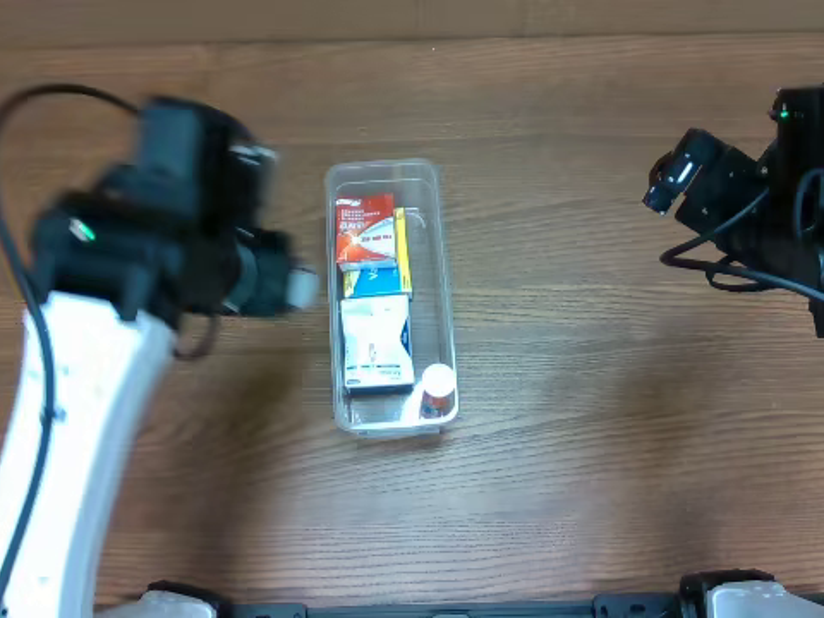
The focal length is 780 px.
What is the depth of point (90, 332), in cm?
40.7
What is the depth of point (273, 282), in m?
0.589
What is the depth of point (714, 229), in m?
0.596
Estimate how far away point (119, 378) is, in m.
0.407
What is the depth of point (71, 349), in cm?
40.5
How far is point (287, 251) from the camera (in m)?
0.588
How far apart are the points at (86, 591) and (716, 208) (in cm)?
49.4
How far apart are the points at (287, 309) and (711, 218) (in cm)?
32.8
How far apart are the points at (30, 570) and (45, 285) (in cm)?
14.3
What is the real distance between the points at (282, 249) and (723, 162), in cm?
33.5
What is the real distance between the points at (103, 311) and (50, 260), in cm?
4.2
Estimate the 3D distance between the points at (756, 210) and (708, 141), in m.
0.079
